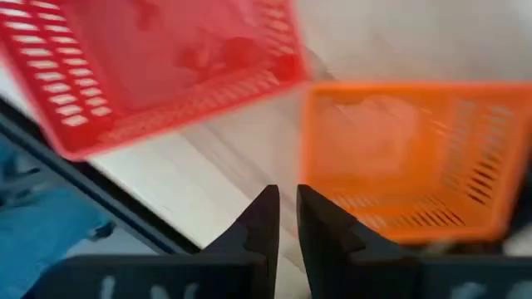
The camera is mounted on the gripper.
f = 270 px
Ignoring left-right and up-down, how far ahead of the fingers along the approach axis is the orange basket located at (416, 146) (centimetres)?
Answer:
11.4 cm
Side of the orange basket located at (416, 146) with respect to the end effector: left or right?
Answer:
right
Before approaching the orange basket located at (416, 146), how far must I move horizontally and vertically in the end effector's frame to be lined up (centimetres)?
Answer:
11.6 cm to the right, then 2.1 cm down
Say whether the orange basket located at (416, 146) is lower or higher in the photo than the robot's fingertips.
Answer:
higher
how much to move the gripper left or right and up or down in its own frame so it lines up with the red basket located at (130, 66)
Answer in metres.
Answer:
0.107 m to the left, then 0.044 m up
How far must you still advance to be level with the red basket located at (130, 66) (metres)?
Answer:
0.101 m
